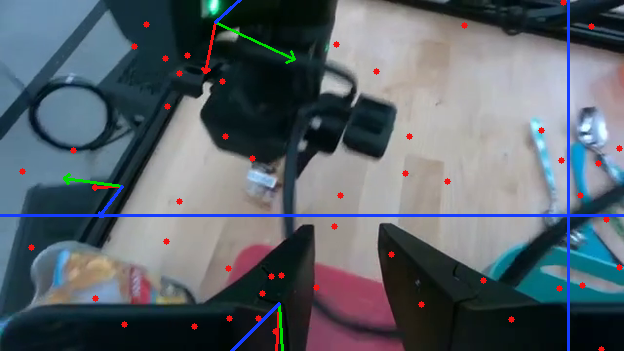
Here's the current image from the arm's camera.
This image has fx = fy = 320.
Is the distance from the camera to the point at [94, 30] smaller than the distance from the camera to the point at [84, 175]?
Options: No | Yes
No
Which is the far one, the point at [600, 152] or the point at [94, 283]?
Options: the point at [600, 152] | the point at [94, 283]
the point at [600, 152]
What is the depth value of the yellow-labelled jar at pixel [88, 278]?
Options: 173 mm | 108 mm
173 mm
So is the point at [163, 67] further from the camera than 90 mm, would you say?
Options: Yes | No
Yes
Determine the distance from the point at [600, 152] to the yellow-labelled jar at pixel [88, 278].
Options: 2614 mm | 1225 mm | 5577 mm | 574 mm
574 mm
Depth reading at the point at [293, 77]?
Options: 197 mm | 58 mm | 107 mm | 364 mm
197 mm
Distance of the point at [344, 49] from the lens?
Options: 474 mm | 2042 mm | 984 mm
474 mm
